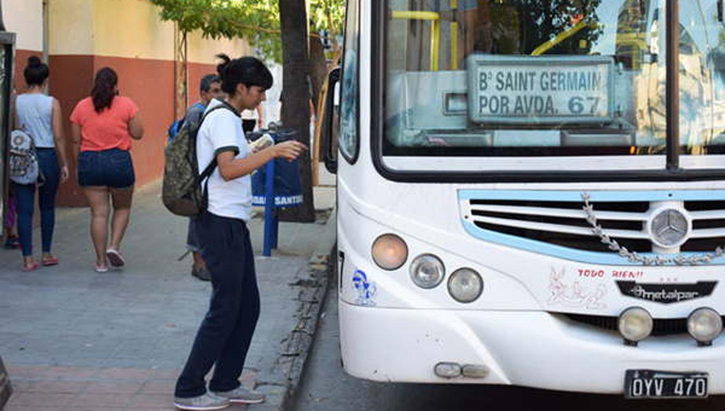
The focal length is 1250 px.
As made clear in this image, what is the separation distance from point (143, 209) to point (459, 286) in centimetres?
1090

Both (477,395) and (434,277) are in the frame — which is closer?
(434,277)

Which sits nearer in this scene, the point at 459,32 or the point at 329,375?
the point at 459,32

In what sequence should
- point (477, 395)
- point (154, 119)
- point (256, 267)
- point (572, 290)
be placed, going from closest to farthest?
point (572, 290)
point (477, 395)
point (256, 267)
point (154, 119)

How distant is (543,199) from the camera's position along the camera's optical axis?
5.71 m

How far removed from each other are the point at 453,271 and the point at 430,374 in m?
0.49

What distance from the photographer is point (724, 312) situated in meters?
5.74

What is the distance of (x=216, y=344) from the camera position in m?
6.30

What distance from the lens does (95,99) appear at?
10477 millimetres

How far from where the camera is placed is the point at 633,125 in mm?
5879

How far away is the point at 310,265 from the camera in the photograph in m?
11.6

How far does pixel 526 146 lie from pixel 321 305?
4507 millimetres

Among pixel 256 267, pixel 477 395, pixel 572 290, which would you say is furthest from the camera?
pixel 256 267

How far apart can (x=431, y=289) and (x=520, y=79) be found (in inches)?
43.0

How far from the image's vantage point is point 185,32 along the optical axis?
69.1 ft

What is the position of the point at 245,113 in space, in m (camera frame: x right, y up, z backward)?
(-2.61, 2.04, -27.73)

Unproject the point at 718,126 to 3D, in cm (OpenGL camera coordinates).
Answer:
(170, 38, -596)

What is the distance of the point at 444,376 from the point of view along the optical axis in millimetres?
5762

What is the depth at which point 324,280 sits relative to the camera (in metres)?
11.0

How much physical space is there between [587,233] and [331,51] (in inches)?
676

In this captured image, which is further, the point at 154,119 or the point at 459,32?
the point at 154,119

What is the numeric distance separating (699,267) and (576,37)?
1228mm

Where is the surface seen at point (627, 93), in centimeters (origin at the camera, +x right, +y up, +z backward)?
(126, 53, -591)
